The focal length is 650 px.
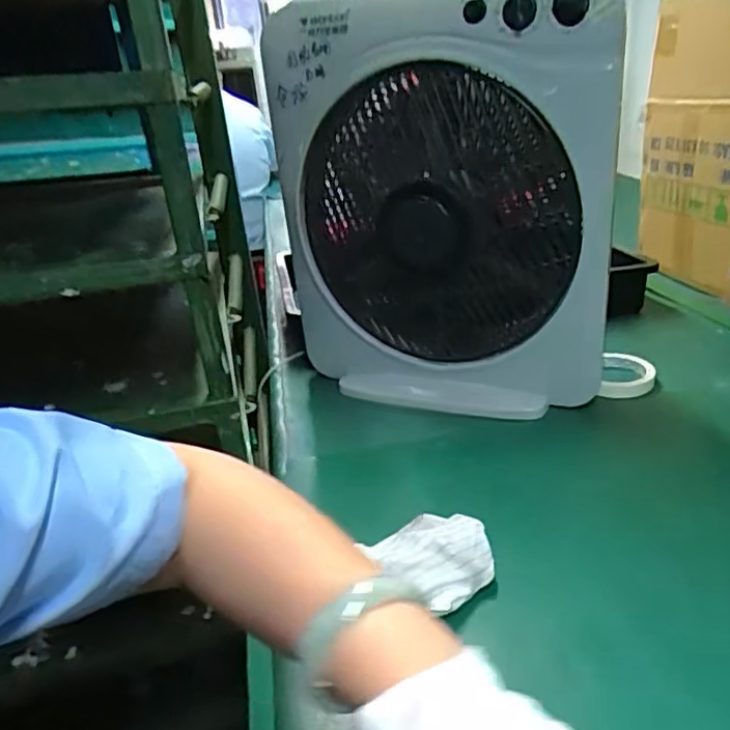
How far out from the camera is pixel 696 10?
89.4 cm

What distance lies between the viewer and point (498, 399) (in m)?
0.723

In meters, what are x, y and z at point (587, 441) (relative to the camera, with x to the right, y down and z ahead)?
(0.229, 0.079, 0.645)

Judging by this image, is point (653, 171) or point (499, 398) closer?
point (499, 398)

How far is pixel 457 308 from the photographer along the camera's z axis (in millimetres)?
741

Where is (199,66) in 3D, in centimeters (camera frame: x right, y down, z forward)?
(-20.1, -36.7, 83.9)

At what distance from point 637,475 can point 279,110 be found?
1.728 feet

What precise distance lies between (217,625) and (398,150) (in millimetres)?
521

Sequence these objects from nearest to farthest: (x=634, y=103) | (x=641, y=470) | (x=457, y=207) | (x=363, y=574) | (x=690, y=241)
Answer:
(x=363, y=574) → (x=641, y=470) → (x=457, y=207) → (x=690, y=241) → (x=634, y=103)

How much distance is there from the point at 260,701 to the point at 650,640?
268 mm

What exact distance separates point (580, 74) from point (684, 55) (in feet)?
1.834

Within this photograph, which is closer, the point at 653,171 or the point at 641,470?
the point at 641,470

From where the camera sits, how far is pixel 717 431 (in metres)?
0.642

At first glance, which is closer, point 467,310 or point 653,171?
point 467,310

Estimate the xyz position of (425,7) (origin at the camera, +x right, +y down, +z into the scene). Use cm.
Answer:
(5.6, -32.1, 59.4)

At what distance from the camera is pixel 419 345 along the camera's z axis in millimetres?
778

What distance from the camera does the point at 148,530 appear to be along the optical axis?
0.319 metres

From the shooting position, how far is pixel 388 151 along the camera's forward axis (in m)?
0.696

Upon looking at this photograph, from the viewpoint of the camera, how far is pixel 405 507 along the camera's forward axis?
0.598 metres

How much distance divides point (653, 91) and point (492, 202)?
648mm

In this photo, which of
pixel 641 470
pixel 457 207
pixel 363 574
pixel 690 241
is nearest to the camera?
pixel 363 574

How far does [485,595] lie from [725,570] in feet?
0.633

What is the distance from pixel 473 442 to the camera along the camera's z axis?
0.665 m
